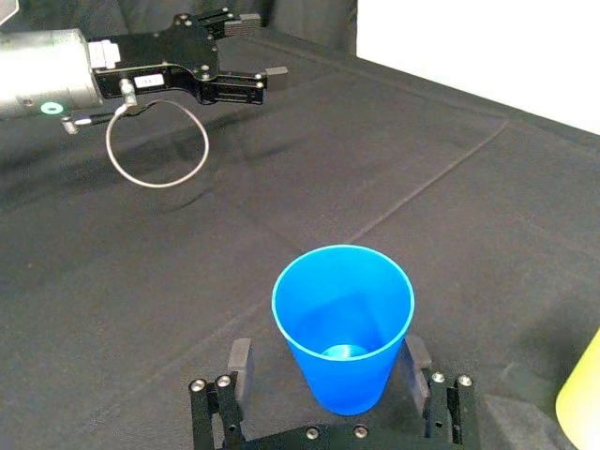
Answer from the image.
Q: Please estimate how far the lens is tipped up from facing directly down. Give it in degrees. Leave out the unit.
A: 47
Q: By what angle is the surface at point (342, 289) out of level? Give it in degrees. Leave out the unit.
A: 84
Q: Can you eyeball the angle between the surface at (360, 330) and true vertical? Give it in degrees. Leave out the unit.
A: 3
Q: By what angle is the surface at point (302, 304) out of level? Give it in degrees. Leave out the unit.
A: 83
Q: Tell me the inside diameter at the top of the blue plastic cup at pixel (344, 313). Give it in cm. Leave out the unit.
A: 5.9
